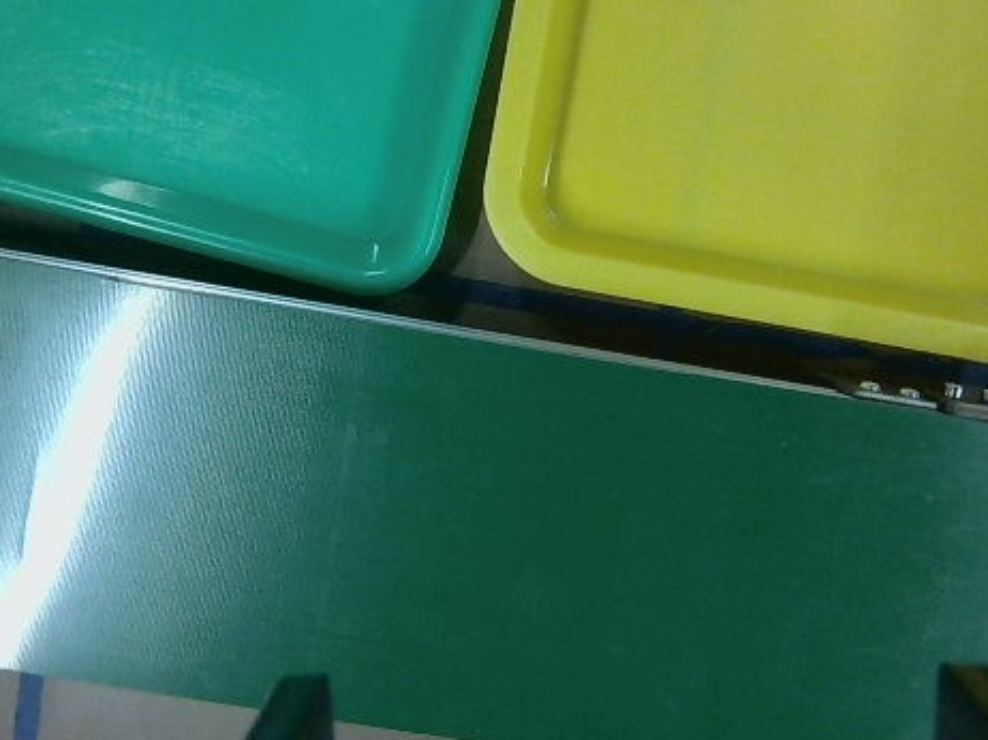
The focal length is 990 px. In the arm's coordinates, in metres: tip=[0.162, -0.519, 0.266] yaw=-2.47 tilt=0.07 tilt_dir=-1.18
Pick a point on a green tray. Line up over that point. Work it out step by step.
Green tray: at (195, 35)
Spot straight below the gripper: (578, 472)
Offset right in the image ~ -0.151 m
Offset up in the image ~ 0.174 m
Image right, in the arm's axes = (cos(yaw), sin(yaw)) = (cos(-2.47), sin(-2.47)) = (-0.783, -0.622)
Image up, in the arm's axes = (-sin(yaw), cos(yaw)) = (0.622, -0.783)
Move = offset right * image right + offset up * image up = -0.151 * (-0.783, -0.622) + 0.174 * (0.622, -0.783) = (0.226, -0.042) m
Goal = tip + move = (0.162, -0.519) + (0.226, -0.042) = (0.388, -0.561) m
Length of the move = sqrt(0.226**2 + (-0.042)**2) = 0.230 m
Lined up before the move (within 0.02 m)? 0.230 >= 0.02, so no
